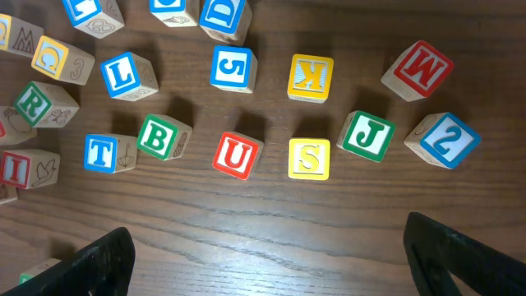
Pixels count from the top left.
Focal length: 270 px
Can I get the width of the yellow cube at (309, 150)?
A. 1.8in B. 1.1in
B
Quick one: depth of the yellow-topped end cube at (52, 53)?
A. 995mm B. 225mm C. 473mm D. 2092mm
B
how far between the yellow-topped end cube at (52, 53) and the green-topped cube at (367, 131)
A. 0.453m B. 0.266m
B
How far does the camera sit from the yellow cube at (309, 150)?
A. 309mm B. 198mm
B
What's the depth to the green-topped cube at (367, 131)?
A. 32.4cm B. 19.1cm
B
